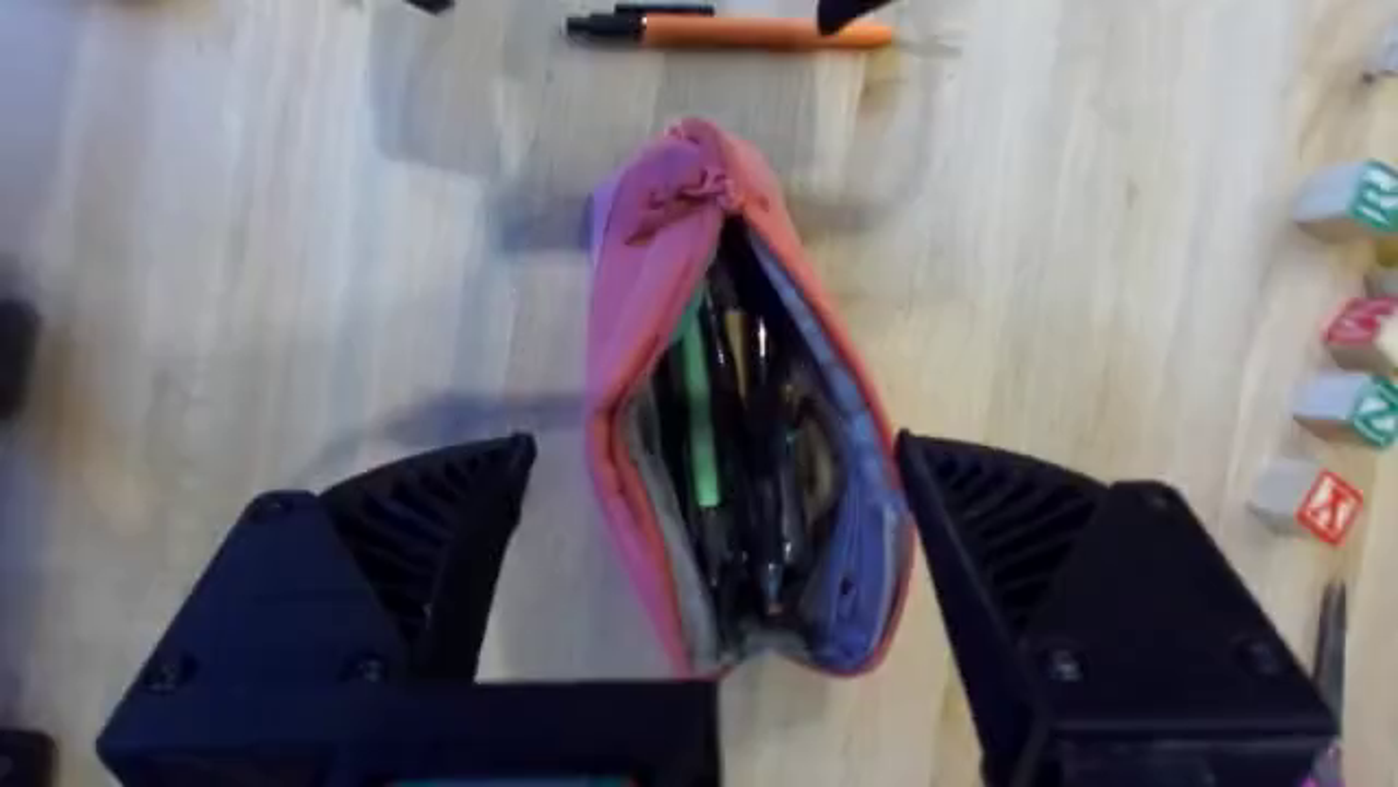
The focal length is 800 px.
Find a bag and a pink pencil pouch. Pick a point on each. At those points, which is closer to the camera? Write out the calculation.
Bag: at (754, 582), depth ~ 33.4 cm
Pink pencil pouch: at (686, 204), depth ~ 27.3 cm
Comparison: 27.3 < 33.4
Closer to the camera: pink pencil pouch
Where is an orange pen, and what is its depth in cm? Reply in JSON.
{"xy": [691, 36], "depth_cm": 34.8}
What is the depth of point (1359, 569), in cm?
43.2
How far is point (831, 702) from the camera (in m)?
0.383
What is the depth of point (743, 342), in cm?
33.1
